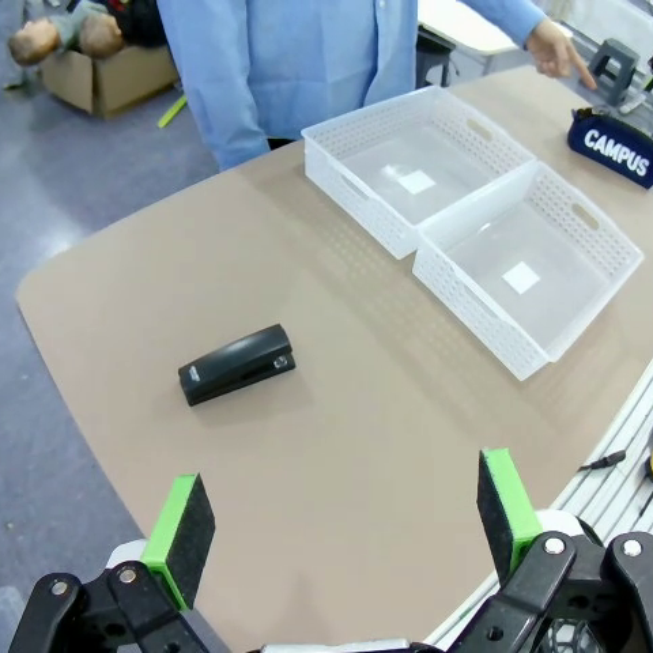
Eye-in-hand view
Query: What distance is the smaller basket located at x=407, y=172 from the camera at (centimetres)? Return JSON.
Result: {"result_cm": 71}
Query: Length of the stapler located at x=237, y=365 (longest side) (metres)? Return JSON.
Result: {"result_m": 0.11}
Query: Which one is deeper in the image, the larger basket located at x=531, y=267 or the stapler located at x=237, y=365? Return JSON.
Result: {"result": "larger basket"}
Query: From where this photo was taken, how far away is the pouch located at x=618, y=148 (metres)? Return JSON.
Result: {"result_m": 0.78}
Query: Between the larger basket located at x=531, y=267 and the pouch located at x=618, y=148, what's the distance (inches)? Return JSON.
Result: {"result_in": 16}
